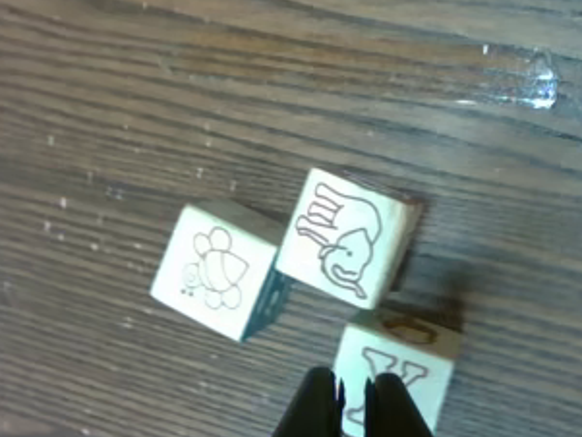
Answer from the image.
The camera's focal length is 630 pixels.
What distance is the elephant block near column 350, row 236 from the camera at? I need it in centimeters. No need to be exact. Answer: Maybe 17 centimeters.
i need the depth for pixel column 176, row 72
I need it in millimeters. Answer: Estimated at 216 millimeters.
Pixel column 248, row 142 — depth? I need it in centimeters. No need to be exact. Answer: About 21 centimeters from the camera.
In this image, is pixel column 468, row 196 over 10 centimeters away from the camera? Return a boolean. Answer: True
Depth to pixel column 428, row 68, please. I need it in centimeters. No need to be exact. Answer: Approximately 19 centimeters.
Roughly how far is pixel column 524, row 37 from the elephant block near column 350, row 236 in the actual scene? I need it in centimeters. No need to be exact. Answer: Roughly 8 centimeters in a straight line.
